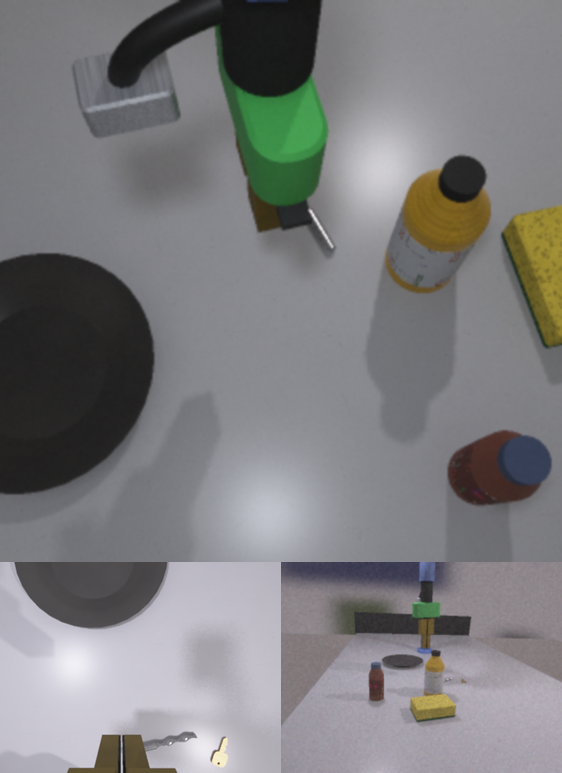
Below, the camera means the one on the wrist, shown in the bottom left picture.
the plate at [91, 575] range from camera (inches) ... 10.4
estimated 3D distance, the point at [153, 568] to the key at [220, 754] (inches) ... 10.6
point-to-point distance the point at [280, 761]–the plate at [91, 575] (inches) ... 14.6
